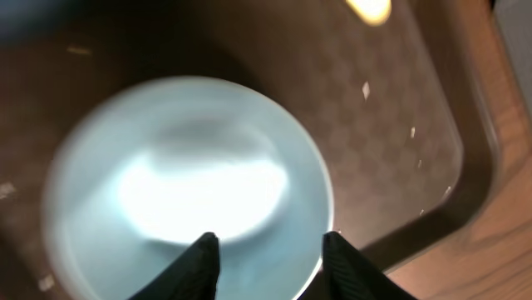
distance from camera to the small bowl at <191, 192>: 0.162 metres
the small bowl at <191, 192> left/right of gripper: Left
